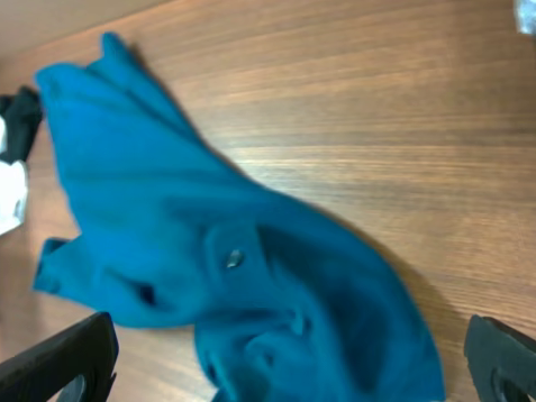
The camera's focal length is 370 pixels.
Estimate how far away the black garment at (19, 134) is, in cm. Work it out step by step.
Physical size ≈ 12.2 cm
Edges: (19, 160), (20, 88)
Size in pixels = sqrt((20 - 19)^2 + (160 - 88)^2) = 72 px
Depth = focal length * physical size / size in pixels = 370 * 12.2 / 72 = 62.7 cm
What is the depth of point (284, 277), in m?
0.198
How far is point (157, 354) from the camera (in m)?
0.345
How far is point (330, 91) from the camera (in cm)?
33.7
